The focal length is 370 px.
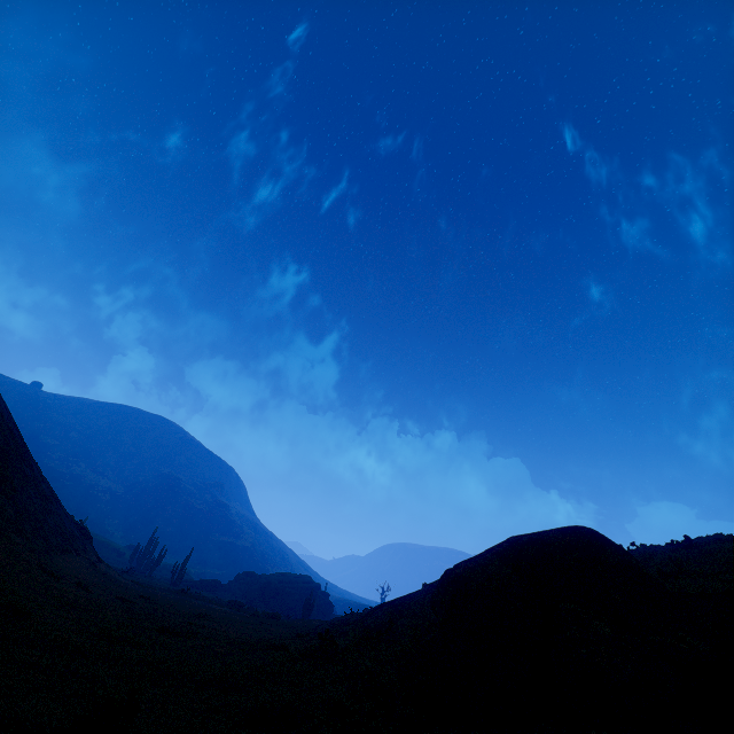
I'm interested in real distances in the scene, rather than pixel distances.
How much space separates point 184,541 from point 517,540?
90.7 m

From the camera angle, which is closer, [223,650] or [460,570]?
[460,570]

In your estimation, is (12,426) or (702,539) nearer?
(702,539)

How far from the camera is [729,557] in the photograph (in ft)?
33.4

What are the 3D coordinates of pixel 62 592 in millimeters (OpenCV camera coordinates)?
(-7869, 5824, 9484)

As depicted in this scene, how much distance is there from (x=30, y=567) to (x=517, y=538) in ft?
40.5

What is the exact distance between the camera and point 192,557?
75.9 metres

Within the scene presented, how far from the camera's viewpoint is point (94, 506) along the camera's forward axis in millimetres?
76750

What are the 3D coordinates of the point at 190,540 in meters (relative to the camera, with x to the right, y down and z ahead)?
(-38.29, 37.79, 79.81)

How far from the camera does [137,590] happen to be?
1925 centimetres

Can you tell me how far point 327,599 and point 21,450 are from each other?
47.0 m

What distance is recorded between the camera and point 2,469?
1491cm

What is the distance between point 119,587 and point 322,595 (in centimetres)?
4202

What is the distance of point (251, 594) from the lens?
154 ft

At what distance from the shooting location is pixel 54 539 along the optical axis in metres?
16.8

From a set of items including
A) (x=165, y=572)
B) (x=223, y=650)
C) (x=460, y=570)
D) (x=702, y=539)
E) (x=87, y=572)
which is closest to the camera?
(x=460, y=570)

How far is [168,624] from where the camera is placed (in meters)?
10.5

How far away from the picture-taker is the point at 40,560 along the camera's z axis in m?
11.5

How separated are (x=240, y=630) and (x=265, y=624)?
17.3 feet

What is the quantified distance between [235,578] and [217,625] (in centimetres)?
4544

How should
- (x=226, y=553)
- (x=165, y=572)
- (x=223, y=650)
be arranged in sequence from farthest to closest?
(x=226, y=553) → (x=165, y=572) → (x=223, y=650)

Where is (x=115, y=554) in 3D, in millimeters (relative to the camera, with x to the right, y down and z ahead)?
(-39870, 29698, 58125)

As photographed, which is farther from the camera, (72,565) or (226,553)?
(226,553)
